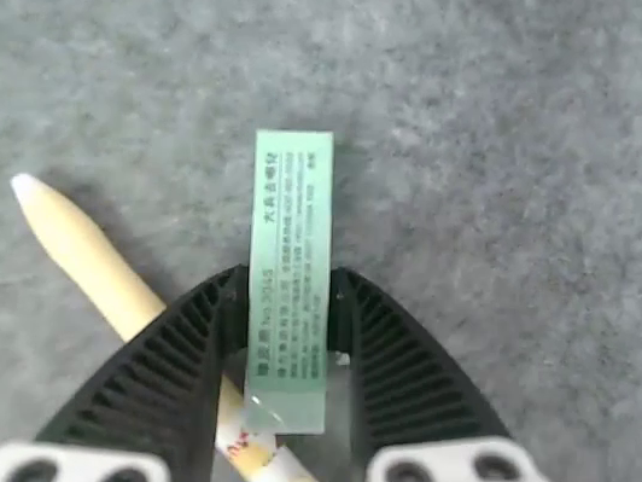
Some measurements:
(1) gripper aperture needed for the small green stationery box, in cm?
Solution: 1.7
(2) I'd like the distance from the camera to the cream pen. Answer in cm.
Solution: 11.6
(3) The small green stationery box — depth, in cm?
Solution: 11.7
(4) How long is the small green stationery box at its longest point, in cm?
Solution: 6.3
